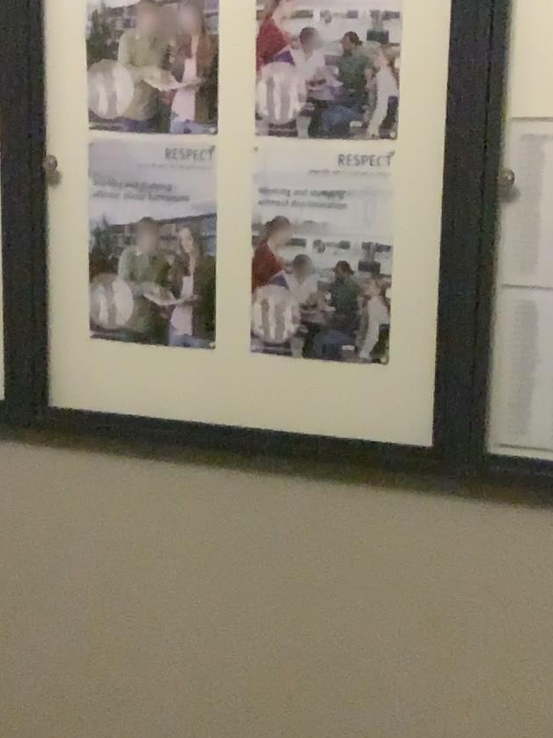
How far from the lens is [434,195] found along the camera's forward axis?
2.62 metres

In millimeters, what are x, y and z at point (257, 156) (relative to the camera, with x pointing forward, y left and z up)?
(2756, 37, 418)

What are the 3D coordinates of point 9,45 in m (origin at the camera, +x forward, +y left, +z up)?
(2.90, 0.55, 0.67)

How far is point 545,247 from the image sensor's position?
2.55 m

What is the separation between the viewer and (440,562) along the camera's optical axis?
2.73 meters

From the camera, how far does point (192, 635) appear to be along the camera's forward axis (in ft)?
9.79

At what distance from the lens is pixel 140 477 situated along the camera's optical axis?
297 centimetres

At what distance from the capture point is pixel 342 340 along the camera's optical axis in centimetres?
274

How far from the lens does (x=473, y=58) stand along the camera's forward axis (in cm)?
252

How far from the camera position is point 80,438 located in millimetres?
2996

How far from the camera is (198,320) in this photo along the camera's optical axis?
286 centimetres
